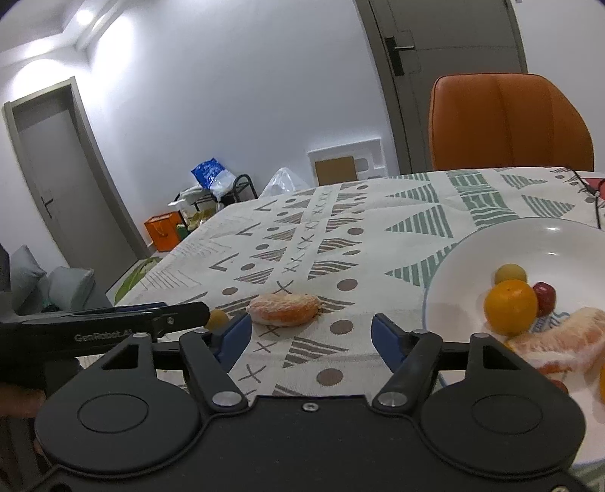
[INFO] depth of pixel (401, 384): 0.062 m
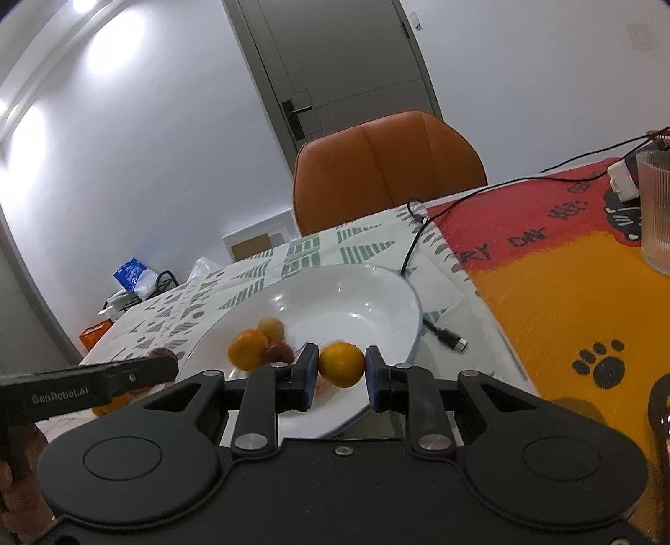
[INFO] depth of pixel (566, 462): 0.041 m
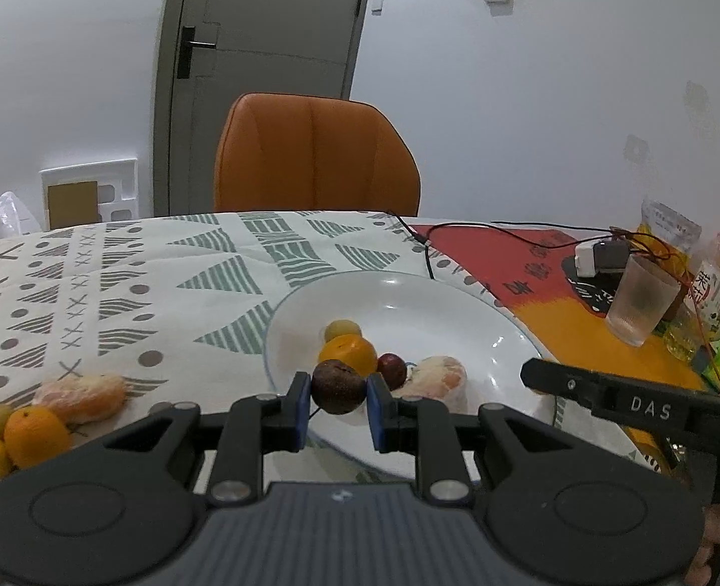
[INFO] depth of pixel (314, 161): 0.757 m
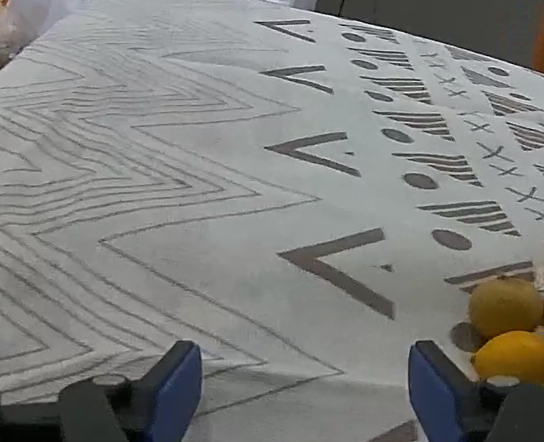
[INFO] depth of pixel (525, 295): 0.202 m
